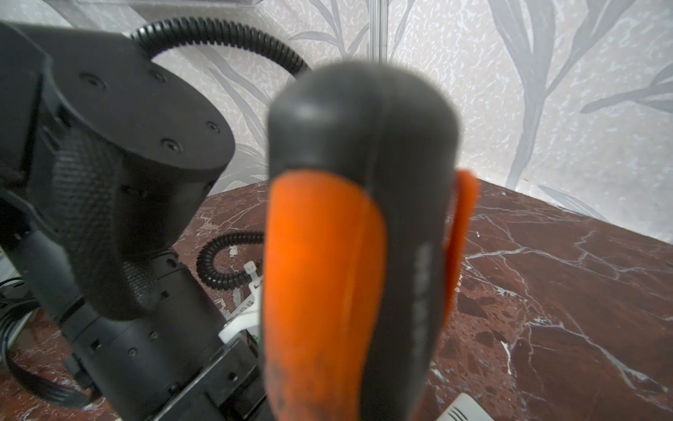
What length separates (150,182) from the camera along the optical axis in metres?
0.08

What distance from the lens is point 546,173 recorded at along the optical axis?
1.338ft

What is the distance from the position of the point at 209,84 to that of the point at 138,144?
1.794 ft

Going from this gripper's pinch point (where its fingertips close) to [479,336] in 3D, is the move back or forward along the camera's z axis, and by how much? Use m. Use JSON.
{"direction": "forward", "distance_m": 0.120}

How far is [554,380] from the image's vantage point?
0.18m

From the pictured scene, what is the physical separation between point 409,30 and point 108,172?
0.68 metres

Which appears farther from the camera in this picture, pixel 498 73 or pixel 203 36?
pixel 498 73

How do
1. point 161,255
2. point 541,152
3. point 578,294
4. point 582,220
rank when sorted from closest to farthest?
point 161,255 → point 578,294 → point 582,220 → point 541,152

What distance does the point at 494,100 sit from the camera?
1.473ft

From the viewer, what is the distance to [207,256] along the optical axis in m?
0.15

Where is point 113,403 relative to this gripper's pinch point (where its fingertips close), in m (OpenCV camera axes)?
(-0.094, 0.029, 0.011)

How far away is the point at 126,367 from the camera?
0.10 metres

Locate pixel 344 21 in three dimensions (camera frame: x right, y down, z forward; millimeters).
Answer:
(42, -447, 593)

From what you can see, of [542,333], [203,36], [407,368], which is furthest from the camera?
[542,333]

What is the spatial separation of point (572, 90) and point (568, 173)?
118 millimetres

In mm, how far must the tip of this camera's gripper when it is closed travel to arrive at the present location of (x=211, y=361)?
52

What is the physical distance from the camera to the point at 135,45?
0.10 m

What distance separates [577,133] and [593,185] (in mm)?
78

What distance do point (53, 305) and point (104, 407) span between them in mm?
155

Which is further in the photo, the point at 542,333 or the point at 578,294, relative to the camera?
the point at 578,294

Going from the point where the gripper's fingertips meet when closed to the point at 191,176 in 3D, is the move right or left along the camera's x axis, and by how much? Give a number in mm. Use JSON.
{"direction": "left", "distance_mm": 48}

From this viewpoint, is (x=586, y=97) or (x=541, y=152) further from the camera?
(x=541, y=152)

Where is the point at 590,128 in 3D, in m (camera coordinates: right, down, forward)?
(0.387, -0.116, 0.349)

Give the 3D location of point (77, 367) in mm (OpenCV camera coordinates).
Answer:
(-115, 67, 109)

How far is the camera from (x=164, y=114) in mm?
88

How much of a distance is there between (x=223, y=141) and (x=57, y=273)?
0.303 ft

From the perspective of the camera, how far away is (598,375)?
182 millimetres
